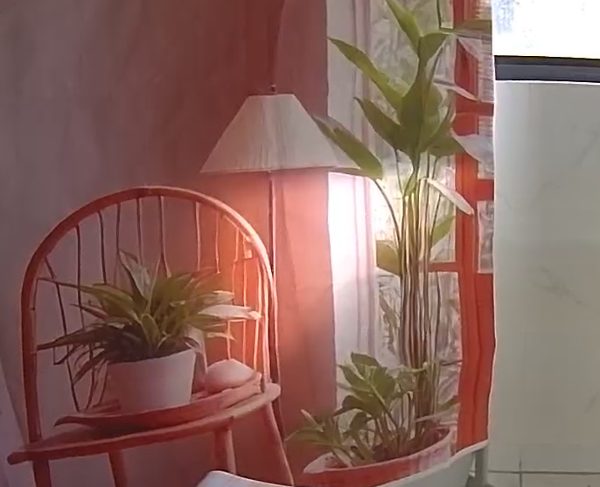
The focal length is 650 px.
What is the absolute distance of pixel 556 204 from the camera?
1.41 meters

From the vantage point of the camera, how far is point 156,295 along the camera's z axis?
960 mm

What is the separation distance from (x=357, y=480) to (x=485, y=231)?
1.796 feet

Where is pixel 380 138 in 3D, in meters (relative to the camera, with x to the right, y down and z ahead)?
(0.133, -0.183, 1.122)

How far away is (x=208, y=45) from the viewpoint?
37.69 inches

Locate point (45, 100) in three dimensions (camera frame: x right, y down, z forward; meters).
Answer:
(-0.360, -0.207, 0.853)

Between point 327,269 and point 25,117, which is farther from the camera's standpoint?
point 327,269

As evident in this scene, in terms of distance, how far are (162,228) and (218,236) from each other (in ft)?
0.30

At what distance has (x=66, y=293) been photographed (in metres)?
0.89

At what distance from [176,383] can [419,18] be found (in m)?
0.75

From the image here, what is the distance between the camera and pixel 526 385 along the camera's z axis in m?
1.48

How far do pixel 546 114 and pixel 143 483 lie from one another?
1.12 meters

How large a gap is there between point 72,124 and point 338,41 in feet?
1.47

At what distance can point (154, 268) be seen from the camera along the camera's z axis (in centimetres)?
95.5

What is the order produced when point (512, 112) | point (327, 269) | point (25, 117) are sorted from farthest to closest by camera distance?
point (512, 112) → point (327, 269) → point (25, 117)

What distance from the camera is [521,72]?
144.6 cm

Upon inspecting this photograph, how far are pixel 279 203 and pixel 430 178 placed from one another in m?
0.31

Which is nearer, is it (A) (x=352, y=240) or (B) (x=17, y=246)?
(B) (x=17, y=246)

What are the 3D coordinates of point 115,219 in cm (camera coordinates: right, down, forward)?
(-26.7, -4.2, 92.0)

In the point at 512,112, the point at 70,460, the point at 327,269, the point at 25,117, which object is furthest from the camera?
the point at 512,112

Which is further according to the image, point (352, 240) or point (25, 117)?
point (352, 240)

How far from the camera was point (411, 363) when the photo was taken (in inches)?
47.51

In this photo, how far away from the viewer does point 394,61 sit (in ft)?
3.67
